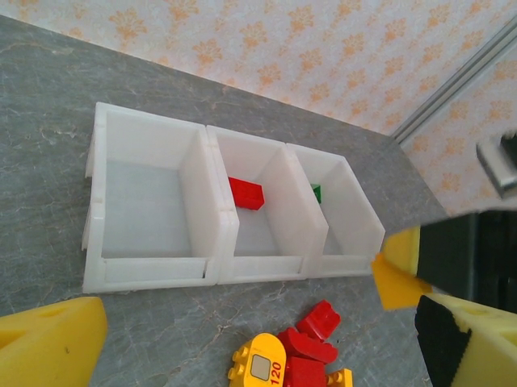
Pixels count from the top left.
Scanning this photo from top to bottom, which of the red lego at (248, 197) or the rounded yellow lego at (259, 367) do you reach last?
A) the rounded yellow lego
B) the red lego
A)
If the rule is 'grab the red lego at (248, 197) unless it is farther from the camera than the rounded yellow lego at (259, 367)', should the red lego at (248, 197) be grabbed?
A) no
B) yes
A)
